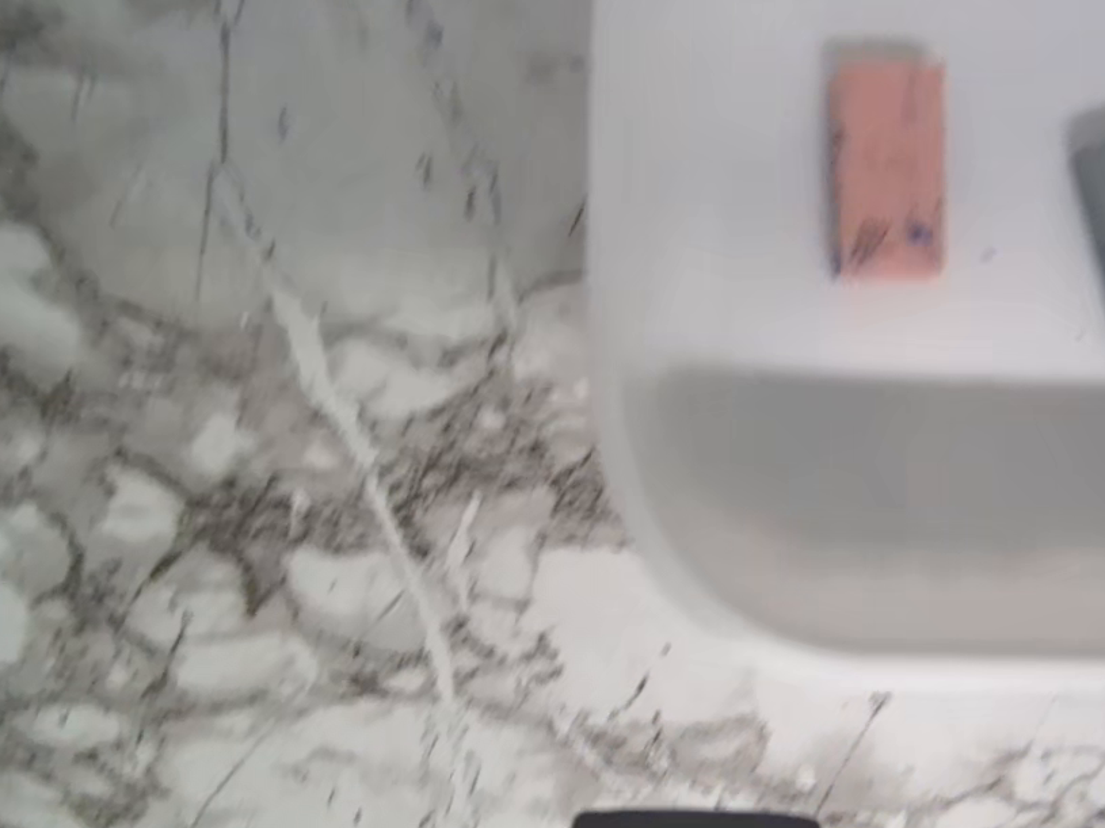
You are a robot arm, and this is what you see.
Question: If this photo were placed immediately to the left of another photo, would the pink eraser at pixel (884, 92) be closer to the join than to this photo's outer edge?
Answer: Yes

Question: In which direction, right or left, would the pink eraser travel across the frame if it were taken away from the middle?
Answer: Right

